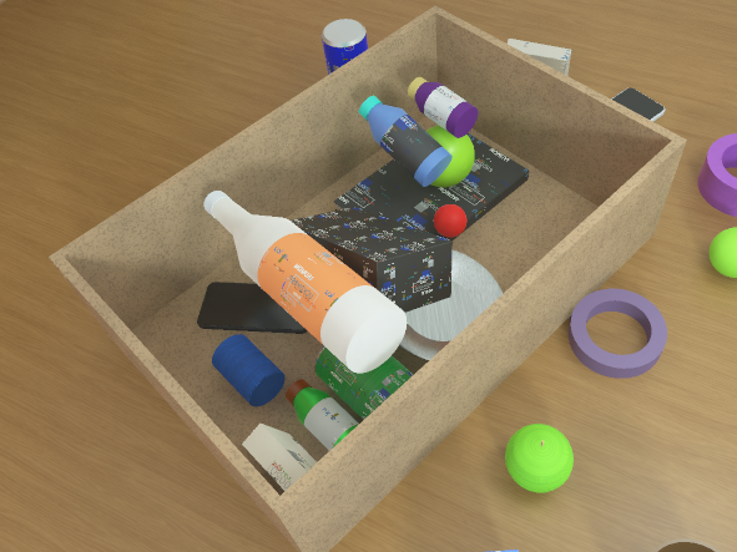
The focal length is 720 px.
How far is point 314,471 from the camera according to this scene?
0.618 m

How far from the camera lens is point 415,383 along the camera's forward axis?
658 mm

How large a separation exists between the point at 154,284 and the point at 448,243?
384mm

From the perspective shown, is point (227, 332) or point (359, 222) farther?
point (227, 332)

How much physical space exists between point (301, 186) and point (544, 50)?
422mm

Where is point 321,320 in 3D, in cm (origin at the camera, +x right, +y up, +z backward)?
(-4.5, -4.3, -68.7)

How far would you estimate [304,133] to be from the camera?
0.947 meters

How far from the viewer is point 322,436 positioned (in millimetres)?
781

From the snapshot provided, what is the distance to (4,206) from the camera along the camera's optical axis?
3.584 ft

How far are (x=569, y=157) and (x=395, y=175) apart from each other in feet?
0.783

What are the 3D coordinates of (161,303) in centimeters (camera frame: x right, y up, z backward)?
(-26.7, -3.6, -94.2)

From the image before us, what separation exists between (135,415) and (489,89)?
63.2cm

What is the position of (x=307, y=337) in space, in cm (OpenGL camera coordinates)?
(-7.6, -7.6, -89.8)

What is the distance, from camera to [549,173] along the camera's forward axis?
1.012 m

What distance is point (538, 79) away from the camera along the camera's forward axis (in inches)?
35.96

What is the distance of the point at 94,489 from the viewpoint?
813 millimetres

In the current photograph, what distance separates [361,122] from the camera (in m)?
1.014

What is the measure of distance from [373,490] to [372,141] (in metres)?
0.528

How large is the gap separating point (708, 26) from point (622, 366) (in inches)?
27.63
